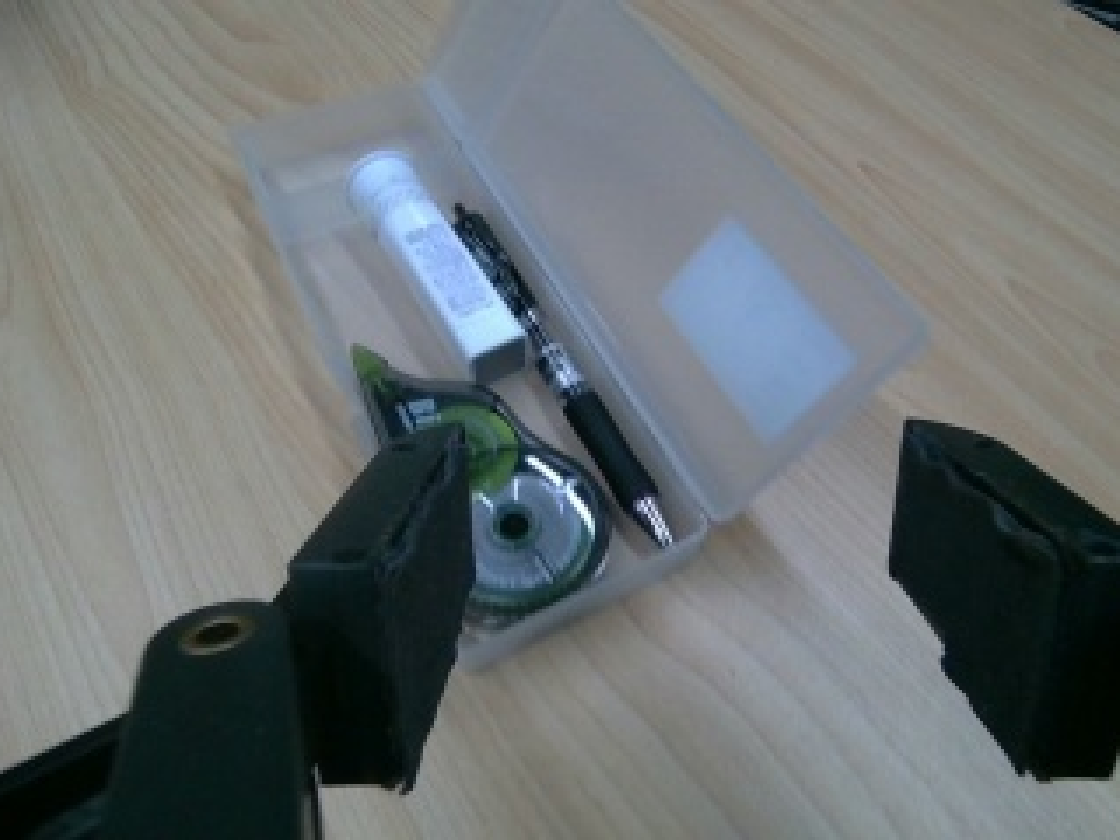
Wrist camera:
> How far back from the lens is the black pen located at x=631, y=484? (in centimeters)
21.8 cm
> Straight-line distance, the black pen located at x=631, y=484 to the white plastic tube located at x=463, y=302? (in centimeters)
7.5 cm
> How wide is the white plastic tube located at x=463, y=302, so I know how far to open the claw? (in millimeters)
19 mm
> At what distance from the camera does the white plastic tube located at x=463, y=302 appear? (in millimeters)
229 mm
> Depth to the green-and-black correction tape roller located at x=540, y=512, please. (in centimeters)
20.2 cm
